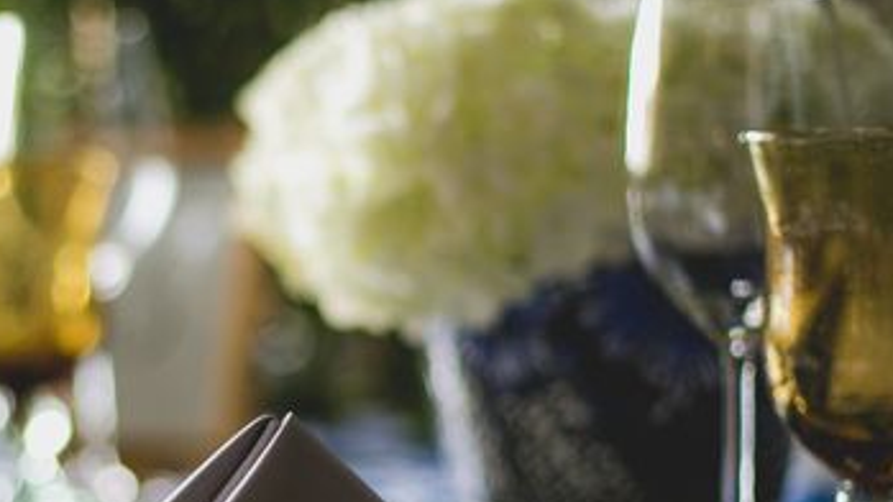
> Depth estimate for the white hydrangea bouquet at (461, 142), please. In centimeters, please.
145.0 centimeters.
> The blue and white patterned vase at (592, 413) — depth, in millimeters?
1502 millimeters.
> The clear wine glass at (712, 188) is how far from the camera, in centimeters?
130.6 centimeters.
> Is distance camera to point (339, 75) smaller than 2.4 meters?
Yes.
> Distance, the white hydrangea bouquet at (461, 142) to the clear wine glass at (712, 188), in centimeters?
16.8 centimeters.
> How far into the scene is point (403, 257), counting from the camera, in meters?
1.462 meters.
